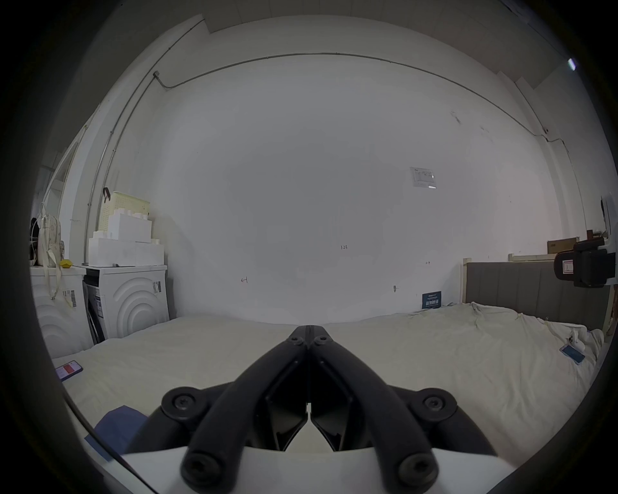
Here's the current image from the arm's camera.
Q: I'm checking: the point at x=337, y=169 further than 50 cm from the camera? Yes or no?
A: Yes.
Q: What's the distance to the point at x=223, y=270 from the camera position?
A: Around 113.6 cm.
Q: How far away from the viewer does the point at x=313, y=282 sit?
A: Around 111.2 cm.
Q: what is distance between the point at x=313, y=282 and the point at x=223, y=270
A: Around 60.8 cm.
